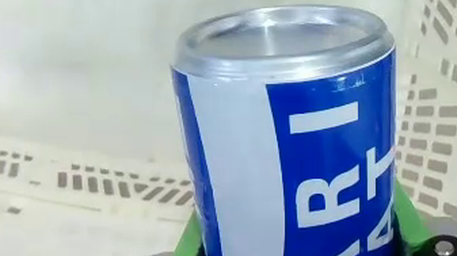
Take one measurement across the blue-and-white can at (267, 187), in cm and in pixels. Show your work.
Real size ~ 4.5 cm
Endpoints: (194, 189), (393, 185)
Size in the image = sqrt((393 - 194)**2 + (189 - 185)**2) = 199 px
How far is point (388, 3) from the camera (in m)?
0.37
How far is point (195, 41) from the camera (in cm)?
10.3
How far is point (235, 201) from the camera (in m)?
0.10
